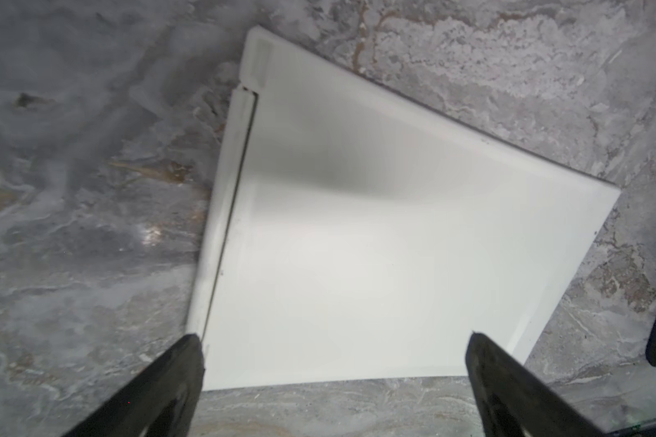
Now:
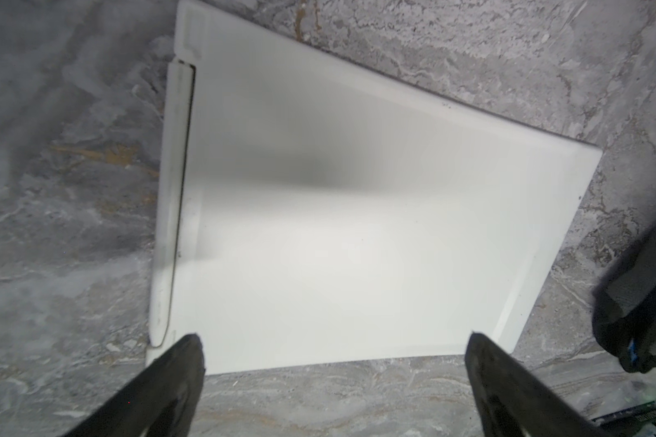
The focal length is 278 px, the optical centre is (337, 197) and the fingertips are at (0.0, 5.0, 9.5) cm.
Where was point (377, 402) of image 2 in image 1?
[387, 418]
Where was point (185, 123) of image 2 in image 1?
[242, 148]
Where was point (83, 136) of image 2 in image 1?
[141, 154]
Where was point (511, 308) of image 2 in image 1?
[521, 333]
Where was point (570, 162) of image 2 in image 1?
[590, 199]
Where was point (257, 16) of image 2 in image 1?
[319, 47]
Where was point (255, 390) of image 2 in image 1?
[275, 403]
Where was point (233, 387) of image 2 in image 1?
[254, 400]
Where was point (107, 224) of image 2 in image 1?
[154, 239]
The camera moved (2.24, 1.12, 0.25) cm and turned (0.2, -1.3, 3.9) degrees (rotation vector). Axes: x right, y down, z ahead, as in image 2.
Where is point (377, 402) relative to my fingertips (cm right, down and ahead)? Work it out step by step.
Same point in image 1: (387, 418)
Lens distortion: small
With the camera's turn undone = (387, 418) rotated by (-0.2, 1.3, -3.9) degrees = (409, 417)
Disparity in x = 409 - 377 = 32 px
Pixels from centre = 409 - 337 = 72 px
Depth = (focal length * move right - pixels from centre * move ahead) / disparity = (278 * 2.24 - 72 * 0.25) / 32 = (622.72 - 18) / 32 = 604.72 / 32 = 18.9 cm
Right of the camera ≈ 2.7 cm
Down from the camera ≈ 13.1 cm
Offset = (right, down, depth) - fingertips = (2.7, 13.1, 18.9) - (0.0, 5.0, 9.5) = (2.7, 8.1, 9.4) cm
Is that point where the fingertips would close? no
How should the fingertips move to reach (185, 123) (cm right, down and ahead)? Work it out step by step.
Same point in image 1: (242, 148)
Lens distortion: small
With the camera's turn undone = (242, 148) rotated by (-0.2, 1.3, -3.9) degrees = (246, 156)
Disparity in x = 246 - 185 = 61 px
Pixels from centre = 246 - 337 = -91 px
Depth = (focal length * move right - pixels from centre * move ahead) / disparity = (278 * 2.24 - (-91) * 0.25) / 61 = (622.72 - (-22.75)) / 61 = 645.47 / 61 = 10.6 cm
Right of the camera ≈ -5.8 cm
Down from the camera ≈ -2.6 cm
Offset = (right, down, depth) - fingertips = (-5.8, -2.6, 10.6) - (0.0, 5.0, 9.5) = (-5.8, -7.6, 1.1) cm
Is that point where the fingertips would close? no
